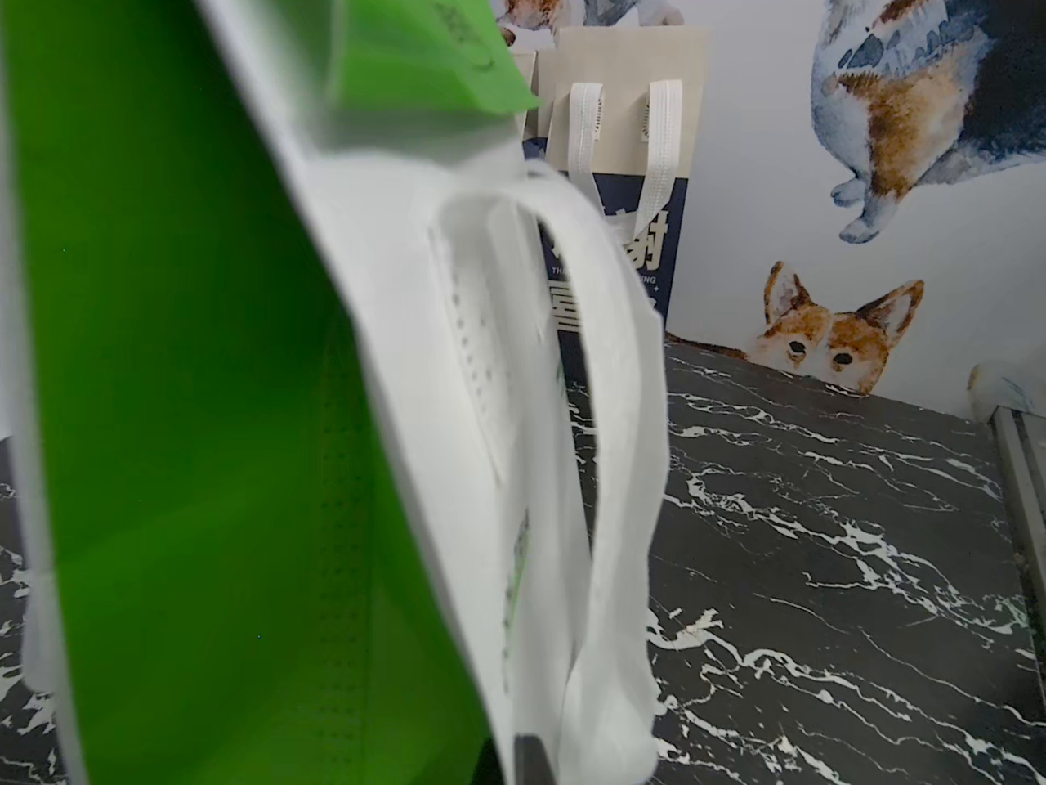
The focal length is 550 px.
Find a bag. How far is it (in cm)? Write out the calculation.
Location: (623, 78)
Opposite edges: (545, 153), (690, 174)
Apparent size = sqrt((690 - 545)^2 + (174 - 153)^2) = 147 px
Actual size: about 12.0 cm
Depth = focal length * actual size / apparent size = 550 * 12.0 / 147 = 44.9 cm
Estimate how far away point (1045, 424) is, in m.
0.537
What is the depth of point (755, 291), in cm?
63.7
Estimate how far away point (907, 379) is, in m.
0.593
